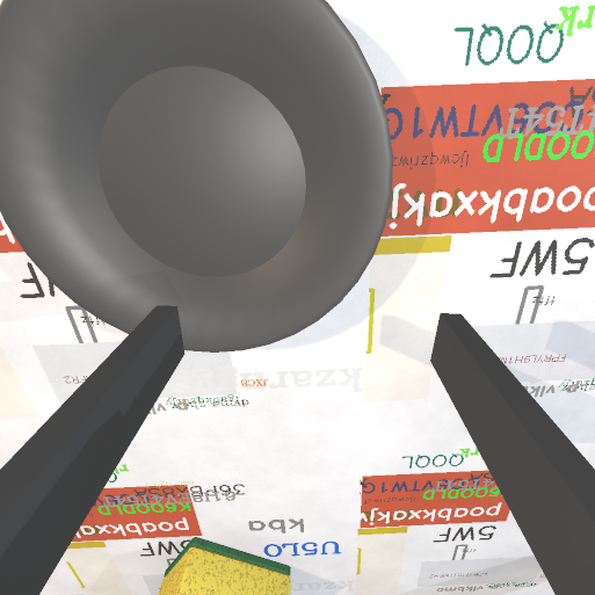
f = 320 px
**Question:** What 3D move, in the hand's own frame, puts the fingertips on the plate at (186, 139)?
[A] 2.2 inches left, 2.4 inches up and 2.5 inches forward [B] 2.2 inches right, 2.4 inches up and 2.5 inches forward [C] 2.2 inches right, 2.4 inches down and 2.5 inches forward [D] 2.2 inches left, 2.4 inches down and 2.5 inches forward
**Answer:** A

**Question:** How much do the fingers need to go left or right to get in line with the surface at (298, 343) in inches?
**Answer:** 0.3 inches left.

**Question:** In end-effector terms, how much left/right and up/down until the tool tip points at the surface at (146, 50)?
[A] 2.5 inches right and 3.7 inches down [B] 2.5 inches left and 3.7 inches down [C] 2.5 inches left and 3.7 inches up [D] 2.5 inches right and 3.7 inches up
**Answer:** C

